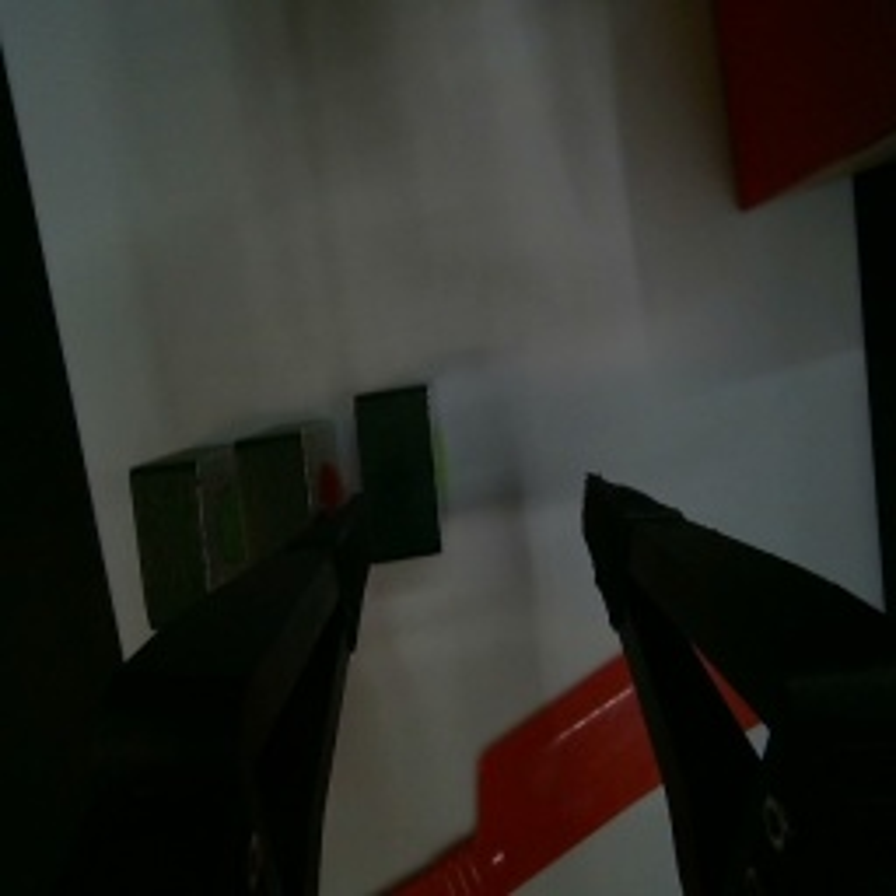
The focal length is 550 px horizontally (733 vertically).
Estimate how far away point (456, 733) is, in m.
0.20
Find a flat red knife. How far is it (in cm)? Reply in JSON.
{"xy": [551, 792], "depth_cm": 20.2}
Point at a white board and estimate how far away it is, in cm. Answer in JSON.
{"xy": [530, 281], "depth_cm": 18.7}
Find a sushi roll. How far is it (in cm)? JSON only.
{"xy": [393, 474], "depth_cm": 16.1}
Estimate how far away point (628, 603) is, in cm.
12.2
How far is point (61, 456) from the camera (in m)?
0.19
